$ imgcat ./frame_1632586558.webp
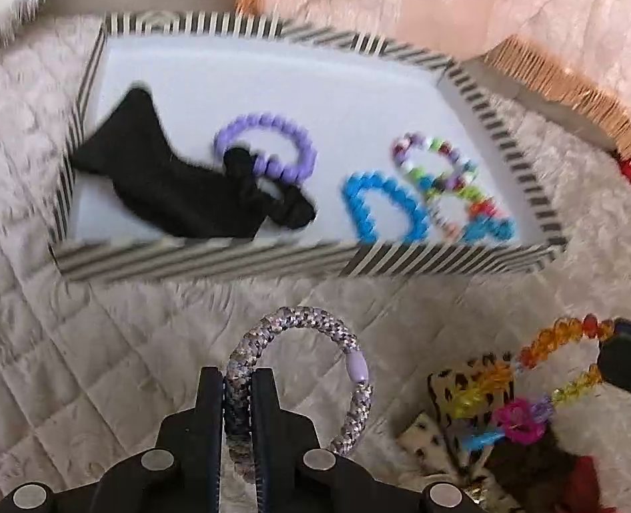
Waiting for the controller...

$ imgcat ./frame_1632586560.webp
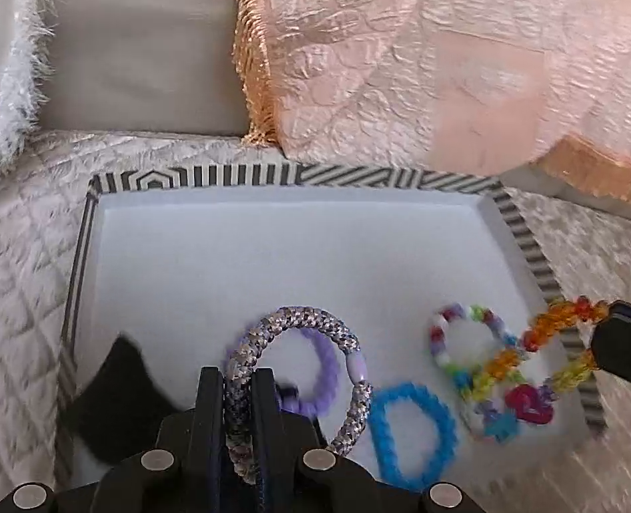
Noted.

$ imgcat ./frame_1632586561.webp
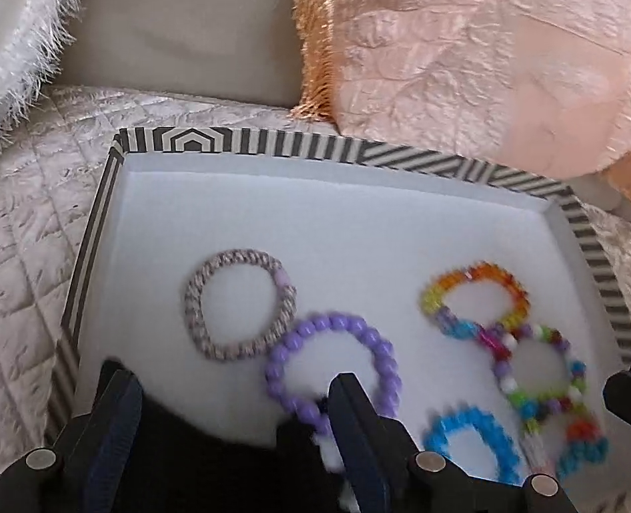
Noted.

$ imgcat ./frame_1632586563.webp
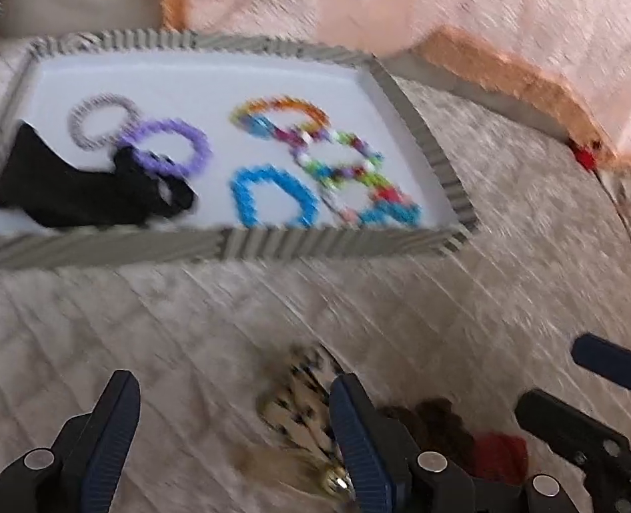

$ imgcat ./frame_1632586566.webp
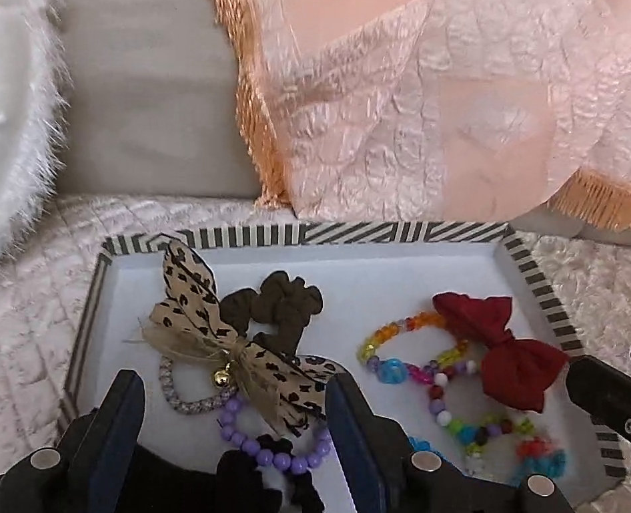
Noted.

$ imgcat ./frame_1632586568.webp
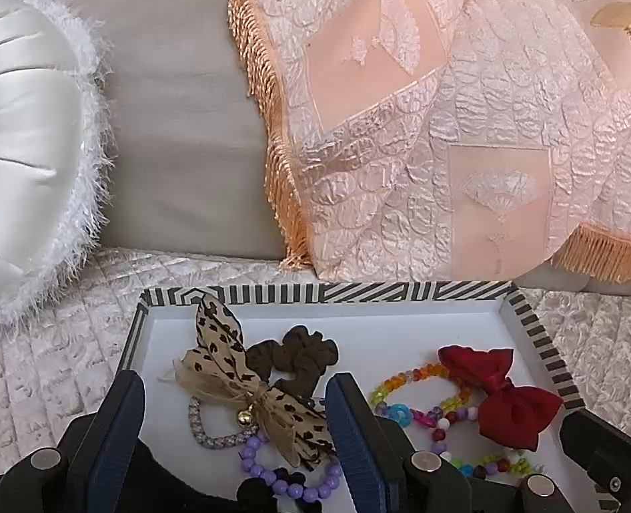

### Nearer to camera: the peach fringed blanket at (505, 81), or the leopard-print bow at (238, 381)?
the leopard-print bow

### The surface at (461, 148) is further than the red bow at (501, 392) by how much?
91 millimeters

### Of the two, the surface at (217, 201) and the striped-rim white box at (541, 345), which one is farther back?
the surface at (217, 201)

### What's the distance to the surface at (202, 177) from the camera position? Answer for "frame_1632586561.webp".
240 millimeters

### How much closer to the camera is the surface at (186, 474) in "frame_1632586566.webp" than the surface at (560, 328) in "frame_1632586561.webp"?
72 millimeters

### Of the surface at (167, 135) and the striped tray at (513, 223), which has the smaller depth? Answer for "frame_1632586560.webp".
the striped tray at (513, 223)

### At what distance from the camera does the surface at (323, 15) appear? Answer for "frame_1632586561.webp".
238 millimeters

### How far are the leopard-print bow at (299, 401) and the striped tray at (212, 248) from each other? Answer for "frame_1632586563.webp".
95 millimeters

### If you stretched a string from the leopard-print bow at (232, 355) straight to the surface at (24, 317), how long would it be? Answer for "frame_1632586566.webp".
176 millimeters

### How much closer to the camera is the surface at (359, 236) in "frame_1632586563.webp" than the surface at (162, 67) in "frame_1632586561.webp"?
73 millimeters

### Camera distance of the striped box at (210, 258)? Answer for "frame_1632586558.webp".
186 millimeters

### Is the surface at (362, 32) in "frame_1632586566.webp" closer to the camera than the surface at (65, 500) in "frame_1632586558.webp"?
no

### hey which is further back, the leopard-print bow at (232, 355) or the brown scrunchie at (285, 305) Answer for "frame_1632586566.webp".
the brown scrunchie

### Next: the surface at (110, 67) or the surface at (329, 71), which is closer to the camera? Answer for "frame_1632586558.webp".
the surface at (110, 67)

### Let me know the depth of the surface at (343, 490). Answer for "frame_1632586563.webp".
178 millimeters

